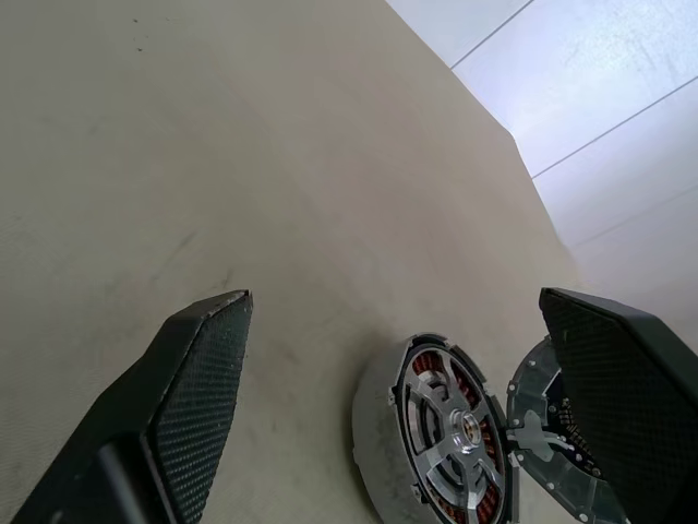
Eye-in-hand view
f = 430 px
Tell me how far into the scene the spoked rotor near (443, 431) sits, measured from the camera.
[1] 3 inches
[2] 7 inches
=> 2
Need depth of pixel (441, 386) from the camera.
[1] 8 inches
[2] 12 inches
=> 1
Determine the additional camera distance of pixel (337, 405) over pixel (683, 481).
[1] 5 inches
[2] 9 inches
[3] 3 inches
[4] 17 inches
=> 1
